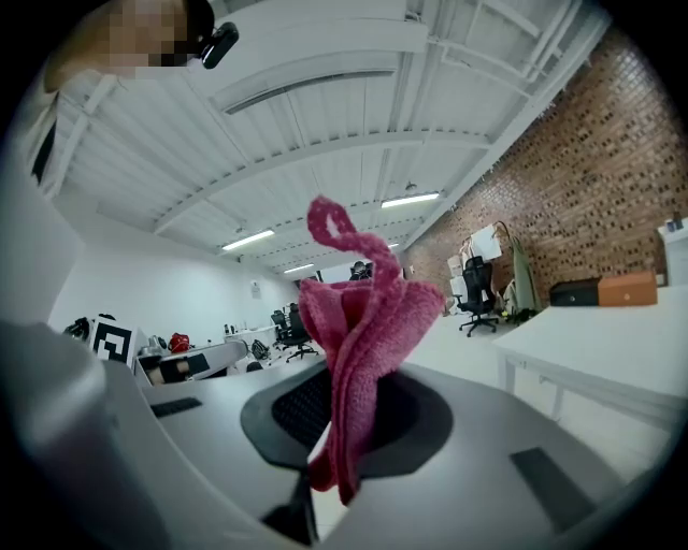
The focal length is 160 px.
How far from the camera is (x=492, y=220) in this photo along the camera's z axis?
2.208m

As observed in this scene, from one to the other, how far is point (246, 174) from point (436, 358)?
344.9 cm

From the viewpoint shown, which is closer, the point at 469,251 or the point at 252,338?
the point at 469,251

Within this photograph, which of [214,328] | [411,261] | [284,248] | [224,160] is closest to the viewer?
[224,160]

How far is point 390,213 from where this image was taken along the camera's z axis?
4.125m

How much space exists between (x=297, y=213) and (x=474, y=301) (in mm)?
3566

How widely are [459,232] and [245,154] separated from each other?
13.757 feet

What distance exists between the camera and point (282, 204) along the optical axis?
273.9cm

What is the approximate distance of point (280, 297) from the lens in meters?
6.330

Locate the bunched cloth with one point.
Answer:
(360,317)

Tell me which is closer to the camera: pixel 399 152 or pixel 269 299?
pixel 399 152

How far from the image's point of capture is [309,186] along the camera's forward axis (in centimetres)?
246.4

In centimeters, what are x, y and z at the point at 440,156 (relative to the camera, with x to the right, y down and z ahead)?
(155.0, -200.9, 215.2)

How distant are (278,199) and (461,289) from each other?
411.1cm

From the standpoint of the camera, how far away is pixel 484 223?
243.4 centimetres

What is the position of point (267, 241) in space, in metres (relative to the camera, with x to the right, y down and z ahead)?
(-2.146, -0.901, 3.980)

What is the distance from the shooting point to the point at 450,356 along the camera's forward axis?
1.754 metres

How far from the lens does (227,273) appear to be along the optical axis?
12.166 feet
